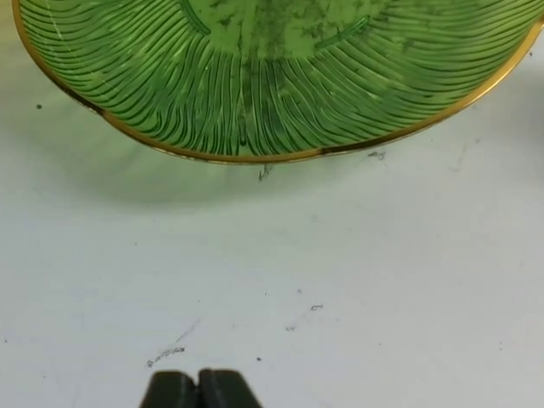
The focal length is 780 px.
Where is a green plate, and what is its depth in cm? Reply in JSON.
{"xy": [269, 33], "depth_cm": 36.0}
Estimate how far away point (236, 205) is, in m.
0.335
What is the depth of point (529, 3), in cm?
31.1
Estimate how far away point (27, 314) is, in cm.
33.9
